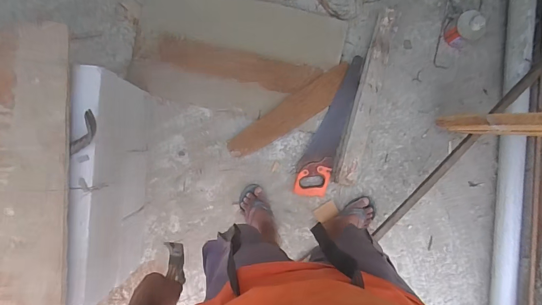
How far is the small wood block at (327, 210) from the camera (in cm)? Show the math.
Edge pixels: (315, 218), (336, 205)
Actual size ≈ 8.4 cm
Apparent size = √((336 − 315)² + (218 − 205)²) = 25 px
Focal length ≈ 340 px
Depth = focal length × actual size ÷ apparent size = 340 × 8.4 ÷ 25 = 114.2 cm
